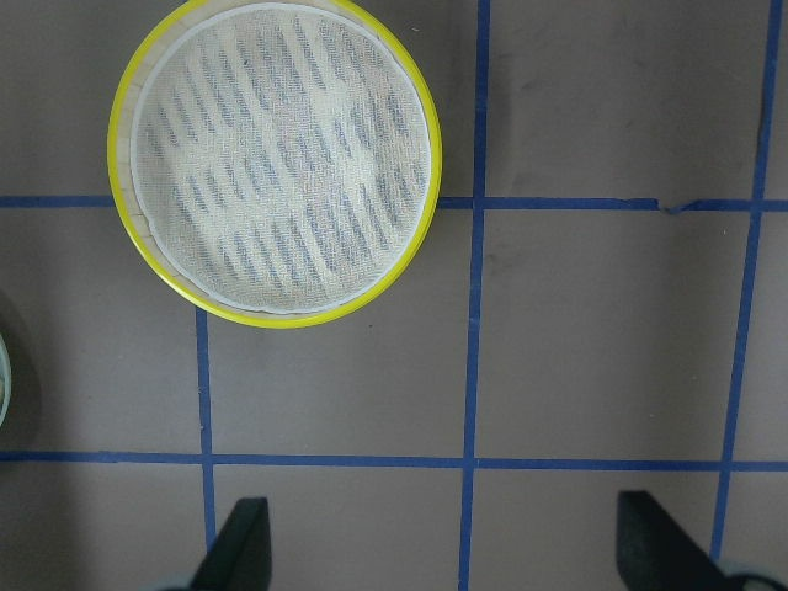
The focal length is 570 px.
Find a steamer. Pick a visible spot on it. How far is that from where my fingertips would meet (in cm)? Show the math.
Where the fingertips would meet: at (438, 501), depth ≈ 16.0 cm
Steamer: at (277, 161), depth ≈ 40.5 cm
Ahead = object depth - fingertip depth = 40.5 - 16.0 = 24.5 cm
Right of the fingertips ≈ -9.6 cm
Down from the fingertips ≈ -15.2 cm
Straight-line distance = √(ahead² + right² + down²) = √(24.5² + (-9.6)² + (-15.2)²) = 30.4 cm
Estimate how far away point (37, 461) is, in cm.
53.9
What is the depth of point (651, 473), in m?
0.529
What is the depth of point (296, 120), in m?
0.400
